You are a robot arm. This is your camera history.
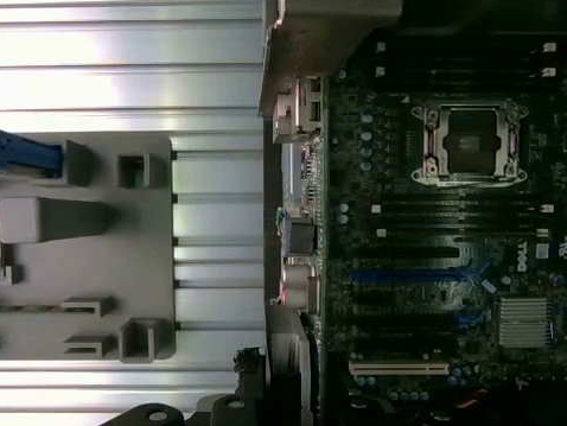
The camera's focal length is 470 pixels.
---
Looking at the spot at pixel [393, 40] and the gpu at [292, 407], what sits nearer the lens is the gpu at [292, 407].
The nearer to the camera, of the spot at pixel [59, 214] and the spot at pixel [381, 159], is the spot at pixel [59, 214].
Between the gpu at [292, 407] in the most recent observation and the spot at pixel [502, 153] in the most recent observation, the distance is 36.5 cm.
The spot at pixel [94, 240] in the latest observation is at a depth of 42.3 cm.
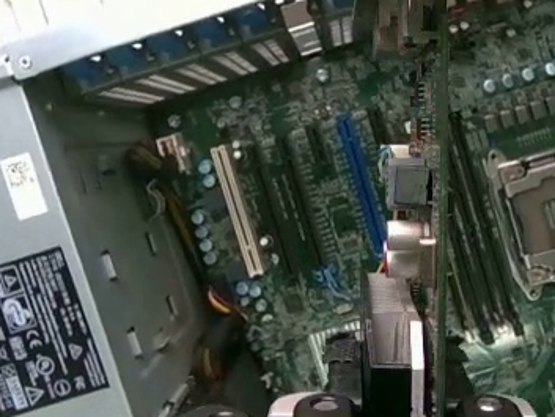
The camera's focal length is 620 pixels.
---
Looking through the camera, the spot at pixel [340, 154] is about 40.0 cm away.
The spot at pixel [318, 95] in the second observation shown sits 39.8 cm from the camera.
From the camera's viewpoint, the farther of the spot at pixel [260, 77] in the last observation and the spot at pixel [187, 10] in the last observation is the spot at pixel [260, 77] in the last observation.
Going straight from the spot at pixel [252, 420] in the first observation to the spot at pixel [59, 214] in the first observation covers 27.1 cm.
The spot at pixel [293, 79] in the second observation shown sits 39.9 cm from the camera.
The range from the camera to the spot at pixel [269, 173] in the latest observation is 40.7 cm.
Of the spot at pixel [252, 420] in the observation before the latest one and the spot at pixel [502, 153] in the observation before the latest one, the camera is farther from the spot at pixel [502, 153] in the observation before the latest one.
